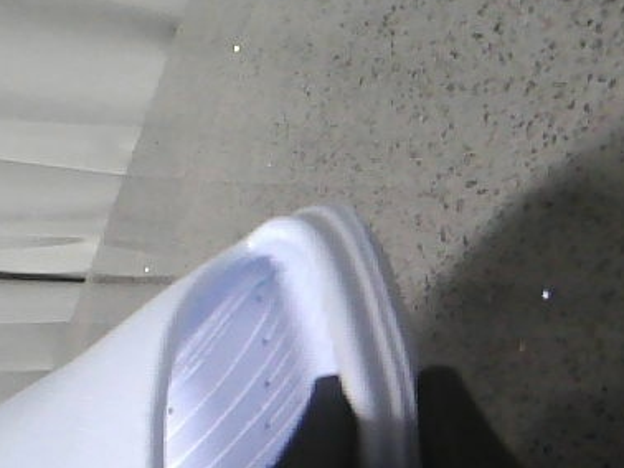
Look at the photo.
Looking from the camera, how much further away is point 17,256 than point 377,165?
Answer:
About 599 mm.
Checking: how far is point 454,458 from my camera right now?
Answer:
About 87 mm.
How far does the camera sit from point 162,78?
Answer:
About 692 mm.
